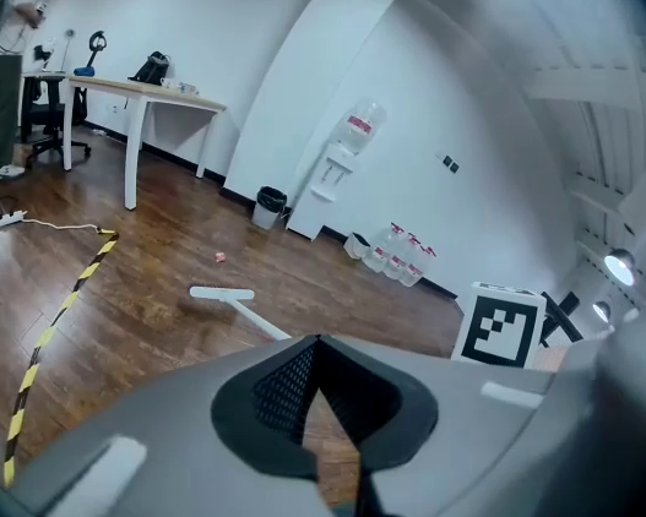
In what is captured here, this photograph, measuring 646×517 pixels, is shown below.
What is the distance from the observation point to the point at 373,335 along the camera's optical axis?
1.224 m

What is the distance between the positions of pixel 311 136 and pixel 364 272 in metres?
1.401

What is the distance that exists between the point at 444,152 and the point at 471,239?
1.243 metres

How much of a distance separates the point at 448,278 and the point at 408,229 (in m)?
1.164

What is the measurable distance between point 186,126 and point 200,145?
25.3cm

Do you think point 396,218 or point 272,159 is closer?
point 272,159

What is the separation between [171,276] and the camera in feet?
2.469

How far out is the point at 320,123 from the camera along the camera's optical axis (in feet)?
4.596

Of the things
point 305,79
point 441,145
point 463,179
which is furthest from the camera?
point 463,179

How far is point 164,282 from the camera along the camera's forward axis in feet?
2.337

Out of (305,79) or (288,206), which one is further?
(288,206)

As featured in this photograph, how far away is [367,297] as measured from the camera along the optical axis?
1.537 m

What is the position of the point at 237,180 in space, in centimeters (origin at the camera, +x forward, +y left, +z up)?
(147.7, 76.9, 69.8)

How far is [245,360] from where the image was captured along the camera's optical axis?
0.077m

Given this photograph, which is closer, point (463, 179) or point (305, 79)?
point (305, 79)

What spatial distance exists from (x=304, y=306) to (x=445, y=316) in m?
2.008

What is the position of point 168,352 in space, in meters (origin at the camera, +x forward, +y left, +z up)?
(0.534, 0.578, -0.367)

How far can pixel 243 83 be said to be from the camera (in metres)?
1.159

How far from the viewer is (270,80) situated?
103.6cm

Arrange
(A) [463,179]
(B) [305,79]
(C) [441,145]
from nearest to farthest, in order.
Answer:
(B) [305,79], (C) [441,145], (A) [463,179]

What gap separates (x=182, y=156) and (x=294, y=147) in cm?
125.8

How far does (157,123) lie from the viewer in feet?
4.029

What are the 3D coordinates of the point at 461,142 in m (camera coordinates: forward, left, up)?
(1.507, -1.496, 1.205)
